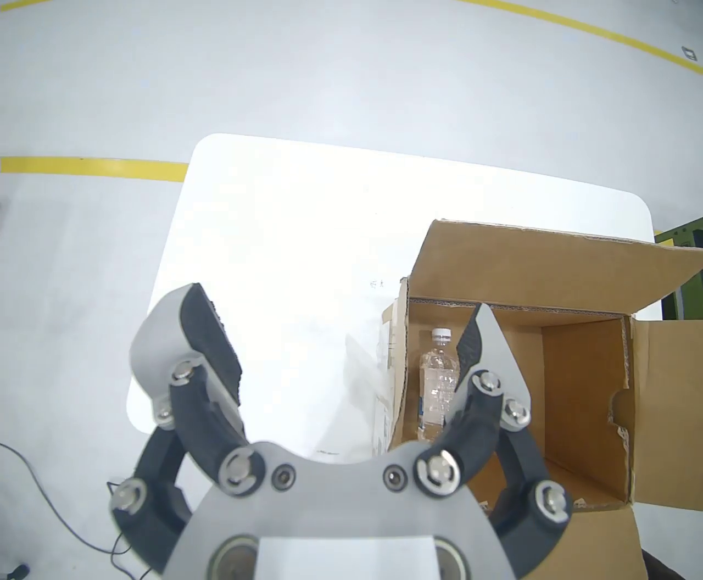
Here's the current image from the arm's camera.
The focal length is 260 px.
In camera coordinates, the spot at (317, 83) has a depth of 1.3 m.
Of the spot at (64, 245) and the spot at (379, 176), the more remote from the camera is the spot at (64, 245).
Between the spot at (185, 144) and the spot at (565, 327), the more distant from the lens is the spot at (185, 144).
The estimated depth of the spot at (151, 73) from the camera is 1.3 m.
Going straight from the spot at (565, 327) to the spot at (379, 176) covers 0.4 m.
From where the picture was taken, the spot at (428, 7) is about 1.4 m away.
